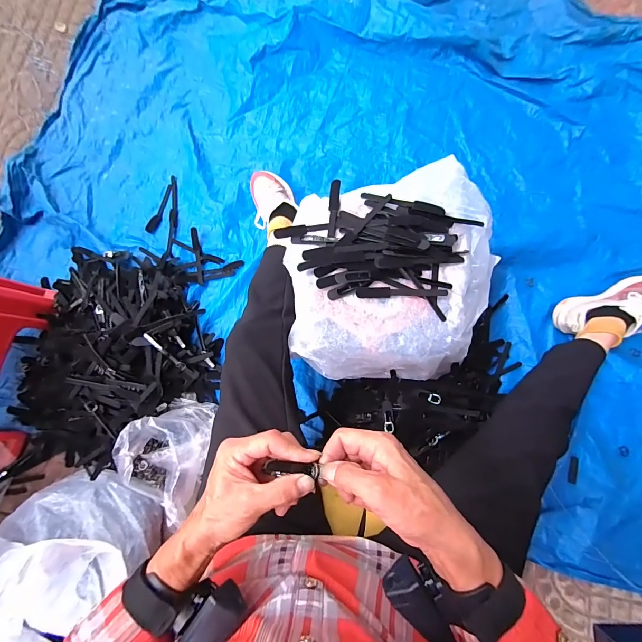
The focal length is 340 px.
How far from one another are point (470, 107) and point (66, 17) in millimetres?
1262

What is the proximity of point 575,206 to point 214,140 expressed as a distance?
37.78 inches

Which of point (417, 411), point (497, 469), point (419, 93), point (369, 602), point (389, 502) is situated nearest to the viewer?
point (389, 502)

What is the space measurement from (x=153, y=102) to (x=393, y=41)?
69.1cm

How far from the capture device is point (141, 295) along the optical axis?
80.5cm

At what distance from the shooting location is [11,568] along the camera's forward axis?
58.0 centimetres

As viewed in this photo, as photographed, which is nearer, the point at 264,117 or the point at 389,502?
the point at 389,502

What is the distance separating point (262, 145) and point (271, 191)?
0.21m

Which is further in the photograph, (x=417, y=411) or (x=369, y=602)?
(x=417, y=411)

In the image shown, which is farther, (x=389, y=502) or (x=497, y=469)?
(x=497, y=469)

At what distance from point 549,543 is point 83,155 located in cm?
149.6

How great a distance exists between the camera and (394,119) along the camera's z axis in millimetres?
941

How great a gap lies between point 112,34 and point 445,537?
4.822 feet

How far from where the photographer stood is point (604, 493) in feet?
2.29

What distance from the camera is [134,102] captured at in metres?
1.01

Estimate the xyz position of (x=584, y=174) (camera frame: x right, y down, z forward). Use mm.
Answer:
(679, -375, 877)

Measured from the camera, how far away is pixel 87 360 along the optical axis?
28.54 inches

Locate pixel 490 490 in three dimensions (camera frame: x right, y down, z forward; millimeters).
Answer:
(244, 244, 474)

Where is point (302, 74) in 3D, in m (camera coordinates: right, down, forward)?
(-0.049, -0.692, 0.998)

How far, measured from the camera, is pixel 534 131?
912mm

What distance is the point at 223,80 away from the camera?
99.6cm

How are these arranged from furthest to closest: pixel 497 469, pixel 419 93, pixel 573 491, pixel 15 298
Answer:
1. pixel 419 93
2. pixel 15 298
3. pixel 573 491
4. pixel 497 469

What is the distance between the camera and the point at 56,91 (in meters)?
1.06
